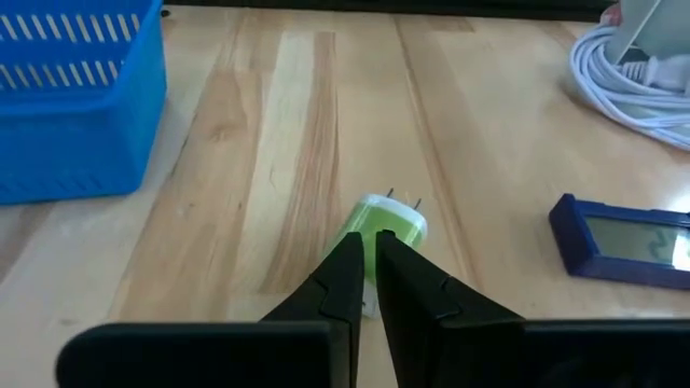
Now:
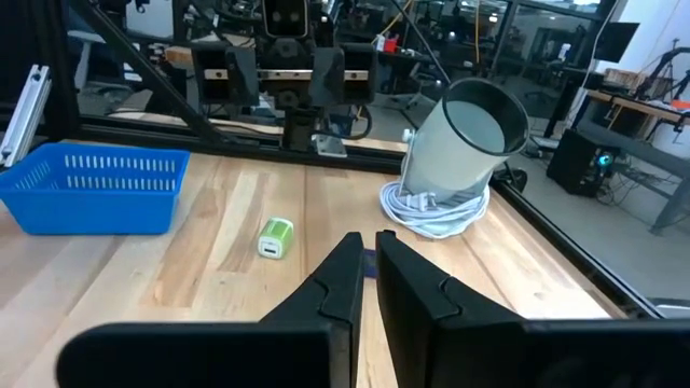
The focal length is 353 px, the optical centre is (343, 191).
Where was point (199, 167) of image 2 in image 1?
[206, 33]
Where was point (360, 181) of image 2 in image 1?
[499, 37]
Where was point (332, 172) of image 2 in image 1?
[444, 24]
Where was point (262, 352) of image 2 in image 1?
on the gripper
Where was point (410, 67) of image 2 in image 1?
out of view
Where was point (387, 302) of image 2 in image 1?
on the gripper
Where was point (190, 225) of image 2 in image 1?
[192, 162]
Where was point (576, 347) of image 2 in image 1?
on the gripper
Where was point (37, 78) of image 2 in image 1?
out of view
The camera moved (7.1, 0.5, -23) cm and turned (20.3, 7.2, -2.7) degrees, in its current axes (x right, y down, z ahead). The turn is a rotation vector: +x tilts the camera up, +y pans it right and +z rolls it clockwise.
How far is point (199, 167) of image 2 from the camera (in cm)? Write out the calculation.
In image 1: (206, 33)
Lens distortion: small
Corrected for the turn = (206, 33) rotated by (-20.3, -7.2, 2.7) degrees = (172, 156)
Parallax in x = 172 - 199 = -27 px
Pixels from centre = 172 - 343 = -171 px
Depth = (focal length × move right - pixels from centre × move ahead) / parallax = (353 × 7.1 - (-171) × (-23)) / (-27) = (2506.3 - 3933) / (-27) = -1426.7 / (-27) = 52.8 cm
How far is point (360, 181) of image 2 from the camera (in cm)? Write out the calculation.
In image 1: (499, 37)
Lens distortion: small
Corrected for the turn = (499, 37) rotated by (-20.3, -7.2, 2.7) degrees = (442, 180)
Parallax in x = 442 - 360 = 82 px
Pixels from centre = 442 - 343 = 99 px
Depth = (focal length × move right - pixels from centre × move ahead) / parallax = (353 × 7.1 - 99 × (-23)) / 82 = (2506.3 - (-2277)) / 82 = 4783.3 / 82 = 58.3 cm
